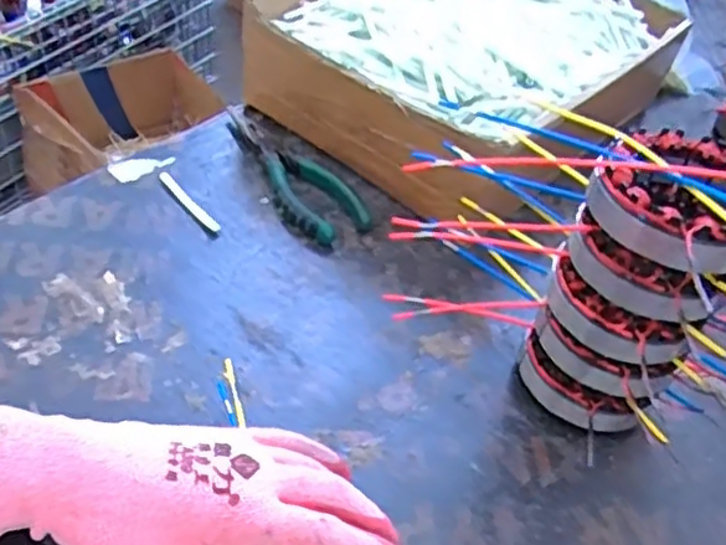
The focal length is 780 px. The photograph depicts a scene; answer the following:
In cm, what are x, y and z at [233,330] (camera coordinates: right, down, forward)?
(-8.0, 3.6, 47.6)

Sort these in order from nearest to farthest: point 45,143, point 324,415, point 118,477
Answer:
1. point 118,477
2. point 324,415
3. point 45,143

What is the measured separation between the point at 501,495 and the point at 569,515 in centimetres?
3.8

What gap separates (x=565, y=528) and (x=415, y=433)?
0.319 feet

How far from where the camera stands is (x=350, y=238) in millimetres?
552

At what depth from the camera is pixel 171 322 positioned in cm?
47.8

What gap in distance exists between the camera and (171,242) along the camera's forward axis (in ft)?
1.721

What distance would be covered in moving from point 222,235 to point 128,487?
0.260 metres

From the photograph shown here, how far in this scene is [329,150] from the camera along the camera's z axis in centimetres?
60.2

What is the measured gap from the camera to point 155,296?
49.1 centimetres

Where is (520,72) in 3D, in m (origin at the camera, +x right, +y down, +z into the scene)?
(0.117, -0.147, 0.590)

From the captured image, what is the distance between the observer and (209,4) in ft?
4.485

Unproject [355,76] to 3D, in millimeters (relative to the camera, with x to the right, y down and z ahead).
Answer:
(-5, -133, 543)

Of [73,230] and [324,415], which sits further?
[73,230]

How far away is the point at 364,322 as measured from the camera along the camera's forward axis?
49.7 cm

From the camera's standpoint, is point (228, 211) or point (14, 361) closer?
point (14, 361)

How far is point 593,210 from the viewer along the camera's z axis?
15.43 inches

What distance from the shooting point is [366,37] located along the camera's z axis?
58.7 cm

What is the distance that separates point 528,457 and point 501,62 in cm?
30.1

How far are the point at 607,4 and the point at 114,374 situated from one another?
0.522m

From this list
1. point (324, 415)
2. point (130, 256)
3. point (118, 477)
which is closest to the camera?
point (118, 477)

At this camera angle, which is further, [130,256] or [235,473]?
[130,256]

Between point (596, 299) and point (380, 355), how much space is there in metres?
0.141
